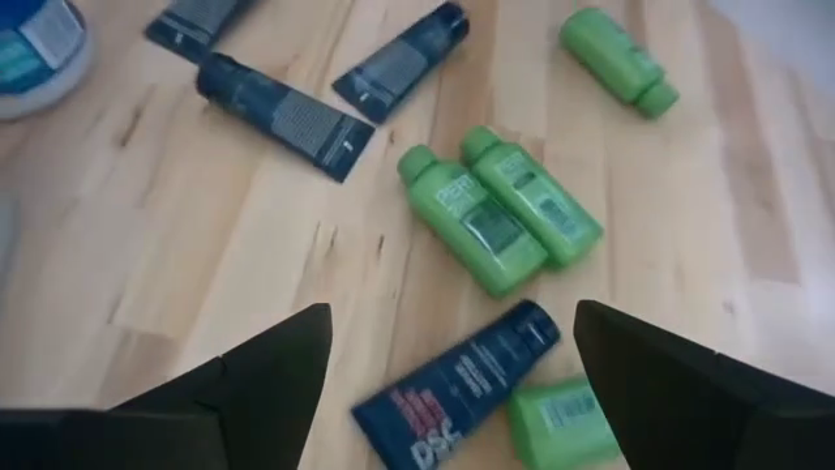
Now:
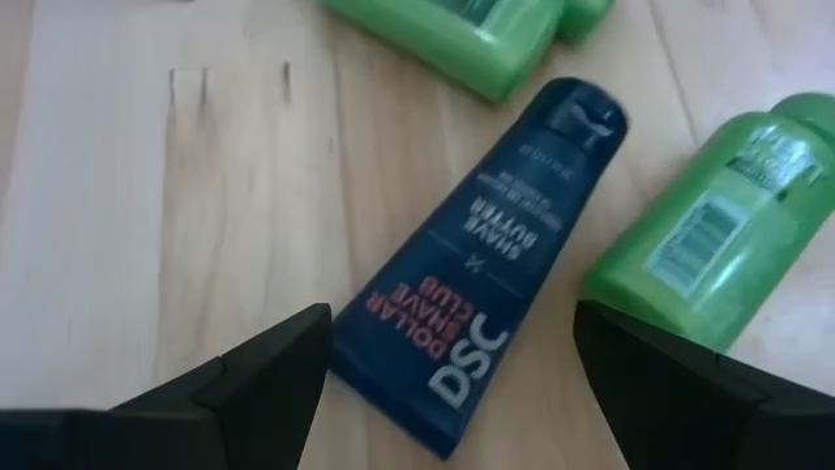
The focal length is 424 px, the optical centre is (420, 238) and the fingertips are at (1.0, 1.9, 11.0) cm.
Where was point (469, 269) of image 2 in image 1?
[451, 393]
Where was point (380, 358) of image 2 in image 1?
[388, 427]
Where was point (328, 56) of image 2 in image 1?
[407, 239]
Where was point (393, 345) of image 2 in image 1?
[397, 421]
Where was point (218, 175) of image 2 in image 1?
[328, 292]
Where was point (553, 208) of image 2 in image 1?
[505, 376]
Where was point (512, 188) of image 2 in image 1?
[485, 356]
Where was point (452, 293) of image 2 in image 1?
[436, 402]
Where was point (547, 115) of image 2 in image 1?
[516, 321]
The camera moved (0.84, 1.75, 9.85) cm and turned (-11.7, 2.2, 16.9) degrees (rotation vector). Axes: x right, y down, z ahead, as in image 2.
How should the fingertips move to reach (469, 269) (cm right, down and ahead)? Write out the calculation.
Match in image 1: (451, 393)
Lens distortion: small
Without the rotation = (451, 393) rotated by (11.7, -2.2, -16.9) degrees = (463, 289)
Shift in y = 289 - 269 = 20 px
Pixels from centre = 289 - 238 = 51 px
Depth = (focal length * move down - pixels from centre * move ahead) / shift = (424 * 1.75 - 51 * 9.85) / 20 = (742 - 502.35) / 20 = 239.65 / 20 = 12.0 cm
Right of the camera = (x - centre x) * depth / focal length = (469 - 420) * 12.0 / 424 = 1.4 cm
Down from the camera = (y - centre y) * depth / focal length = (269 - 238) * 12.0 / 424 = 0.9 cm
Offset = (right, down, depth) - fingertips = (1.4, 0.9, 12.0) - (1.0, 1.9, 11.0) = (0.4, -1.0, 1.0) cm
If I closed now, would that point be between the fingertips? maybe
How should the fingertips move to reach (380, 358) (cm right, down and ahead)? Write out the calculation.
Match in image 1: (388, 427)
Lens distortion: small
Without the rotation = (388, 427) rotated by (11.7, -2.2, -16.9) degrees = (415, 335)
Shift in x = 415 - 380 = 35 px
Pixels from centre = 415 - 420 = -5 px
Depth = (focal length * move right - pixels from centre * move ahead) / shift = (424 * 0.84 - (-5) * 9.85) / 35 = (356.16 - (-49.25)) / 35 = 405.41 / 35 = 11.6 cm
Right of the camera = (x - centre x) * depth / focal length = (380 - 420) * 11.6 / 424 = -1.1 cm
Down from the camera = (y - centre y) * depth / focal length = (358 - 238) * 11.6 / 424 = 3.3 cm
Offset = (right, down, depth) - fingertips = (-1.1, 3.3, 11.6) - (1.0, 1.9, 11.0) = (-2.1, 1.4, 0.6) cm
If I closed now, would that point be between the fingertips? maybe
